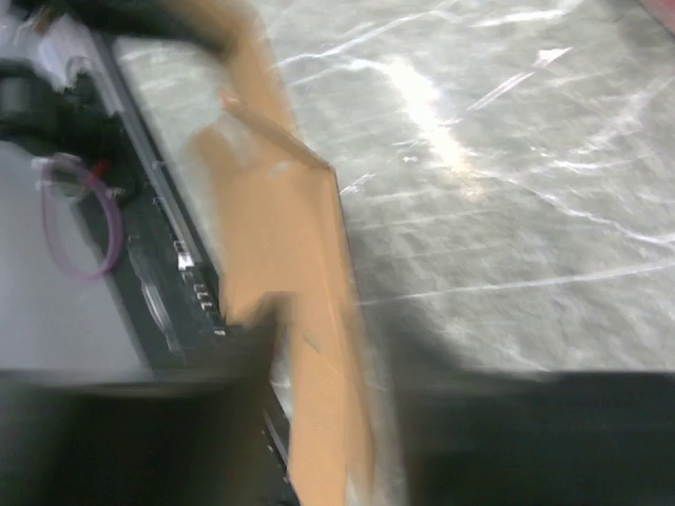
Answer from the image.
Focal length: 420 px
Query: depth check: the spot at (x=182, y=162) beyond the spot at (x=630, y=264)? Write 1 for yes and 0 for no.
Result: 1
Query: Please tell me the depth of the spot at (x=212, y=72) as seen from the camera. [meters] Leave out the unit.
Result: 0.508
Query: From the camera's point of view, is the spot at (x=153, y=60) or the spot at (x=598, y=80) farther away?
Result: spot at (x=153, y=60)
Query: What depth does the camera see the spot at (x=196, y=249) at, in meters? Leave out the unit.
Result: 0.505
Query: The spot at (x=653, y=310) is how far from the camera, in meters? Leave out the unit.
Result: 0.356
